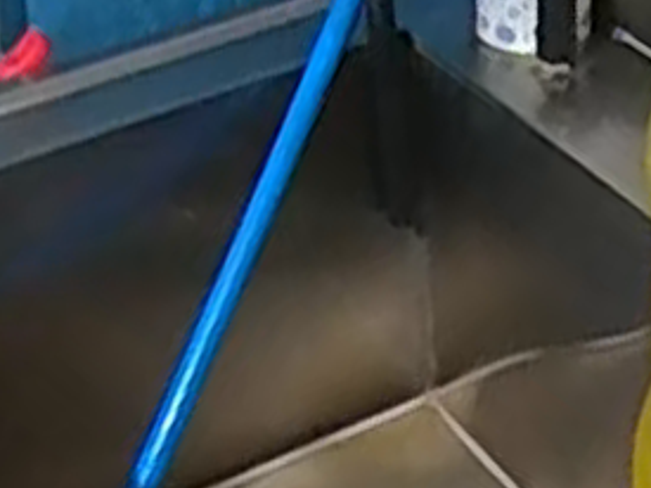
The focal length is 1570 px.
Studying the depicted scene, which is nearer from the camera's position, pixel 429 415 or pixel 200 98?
pixel 200 98

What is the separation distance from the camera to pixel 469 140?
117.9cm

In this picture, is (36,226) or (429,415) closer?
(36,226)

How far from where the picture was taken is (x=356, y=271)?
121.2cm

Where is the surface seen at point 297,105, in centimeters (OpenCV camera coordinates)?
(-2.0, -9.6, 109.2)

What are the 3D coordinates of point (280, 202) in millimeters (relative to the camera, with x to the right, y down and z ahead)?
(-32, -29, 1119)

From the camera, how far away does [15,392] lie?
3.737ft

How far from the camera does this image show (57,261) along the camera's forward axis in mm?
1114

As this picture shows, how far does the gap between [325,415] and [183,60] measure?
0.327m

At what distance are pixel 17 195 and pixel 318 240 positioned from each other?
0.230 metres

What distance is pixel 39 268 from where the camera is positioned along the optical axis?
110.7 centimetres

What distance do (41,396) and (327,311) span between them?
0.228m

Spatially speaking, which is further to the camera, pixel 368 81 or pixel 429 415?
pixel 429 415

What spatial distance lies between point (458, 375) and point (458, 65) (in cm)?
30.4

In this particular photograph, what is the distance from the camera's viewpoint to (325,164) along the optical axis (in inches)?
44.82

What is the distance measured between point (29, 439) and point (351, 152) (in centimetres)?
31.6

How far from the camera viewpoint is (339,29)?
1.095 m

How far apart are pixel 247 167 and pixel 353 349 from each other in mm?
184

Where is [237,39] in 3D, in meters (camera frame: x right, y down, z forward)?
(-0.064, -0.149, 1.153)

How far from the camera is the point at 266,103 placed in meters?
1.155

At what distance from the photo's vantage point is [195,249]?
1.178 metres
